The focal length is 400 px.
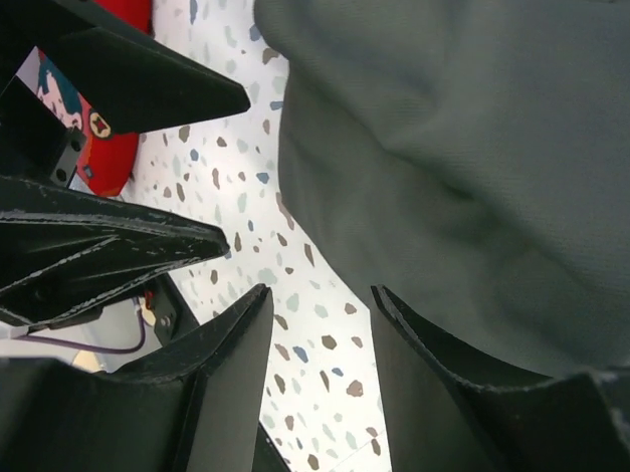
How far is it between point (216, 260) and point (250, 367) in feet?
1.014

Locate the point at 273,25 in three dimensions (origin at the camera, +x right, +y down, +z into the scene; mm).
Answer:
(-20, -100, 189)

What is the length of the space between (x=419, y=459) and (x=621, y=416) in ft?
0.178

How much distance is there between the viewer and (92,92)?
0.613ft

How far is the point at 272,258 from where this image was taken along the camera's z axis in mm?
330

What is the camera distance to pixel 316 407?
13.24 inches

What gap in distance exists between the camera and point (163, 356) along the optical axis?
0.080 m

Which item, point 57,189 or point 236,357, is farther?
point 57,189

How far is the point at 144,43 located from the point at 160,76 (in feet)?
0.047

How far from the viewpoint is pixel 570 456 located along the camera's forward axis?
0.034 m

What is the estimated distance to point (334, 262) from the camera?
9.74 inches

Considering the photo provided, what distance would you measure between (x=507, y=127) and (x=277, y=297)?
0.242m

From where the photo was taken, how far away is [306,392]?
340 millimetres

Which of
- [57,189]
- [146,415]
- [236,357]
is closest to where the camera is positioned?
[146,415]

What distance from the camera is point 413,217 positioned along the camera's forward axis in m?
0.193

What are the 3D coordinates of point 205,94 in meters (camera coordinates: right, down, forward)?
(-0.051, -0.066, 0.187)

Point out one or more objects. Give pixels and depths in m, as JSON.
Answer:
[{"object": "shirt", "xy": [477, 166], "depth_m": 0.145}]

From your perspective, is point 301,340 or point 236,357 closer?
point 236,357
